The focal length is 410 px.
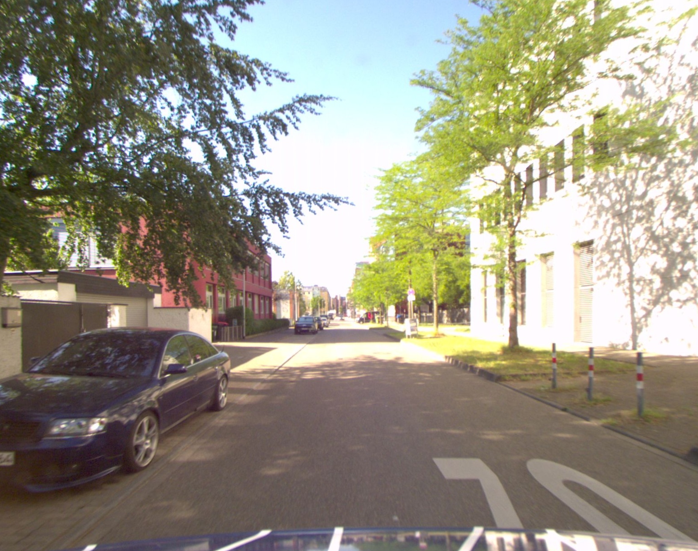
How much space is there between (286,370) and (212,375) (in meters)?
6.60

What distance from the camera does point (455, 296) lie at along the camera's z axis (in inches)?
2191

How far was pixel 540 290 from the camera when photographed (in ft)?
70.4

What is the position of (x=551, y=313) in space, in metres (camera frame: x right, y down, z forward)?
(10.07, 2.01, 20.84)

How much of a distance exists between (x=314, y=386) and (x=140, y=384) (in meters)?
5.55

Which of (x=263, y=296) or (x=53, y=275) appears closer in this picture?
(x=53, y=275)

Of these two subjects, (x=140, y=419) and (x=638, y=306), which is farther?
(x=638, y=306)

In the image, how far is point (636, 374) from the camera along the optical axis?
1058 centimetres

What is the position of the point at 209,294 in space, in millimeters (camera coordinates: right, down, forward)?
(-8872, 1317, 25649)

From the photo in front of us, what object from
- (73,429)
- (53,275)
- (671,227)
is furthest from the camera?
(671,227)

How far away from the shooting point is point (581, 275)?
18426 mm

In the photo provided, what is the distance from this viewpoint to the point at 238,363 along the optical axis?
1407 cm

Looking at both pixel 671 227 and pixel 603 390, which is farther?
pixel 671 227

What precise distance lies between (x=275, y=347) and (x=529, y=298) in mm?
13901

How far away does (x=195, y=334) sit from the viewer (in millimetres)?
17759

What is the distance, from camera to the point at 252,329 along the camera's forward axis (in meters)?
28.7

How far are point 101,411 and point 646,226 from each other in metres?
16.4

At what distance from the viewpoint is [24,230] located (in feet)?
18.6

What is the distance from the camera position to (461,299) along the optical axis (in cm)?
5561

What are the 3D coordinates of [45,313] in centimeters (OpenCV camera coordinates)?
(-670, 85, 884)

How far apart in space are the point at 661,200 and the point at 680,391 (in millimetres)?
7778

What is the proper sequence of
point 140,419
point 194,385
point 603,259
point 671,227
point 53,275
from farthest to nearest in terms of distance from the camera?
point 603,259 → point 671,227 → point 53,275 → point 194,385 → point 140,419

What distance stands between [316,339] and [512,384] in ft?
68.9
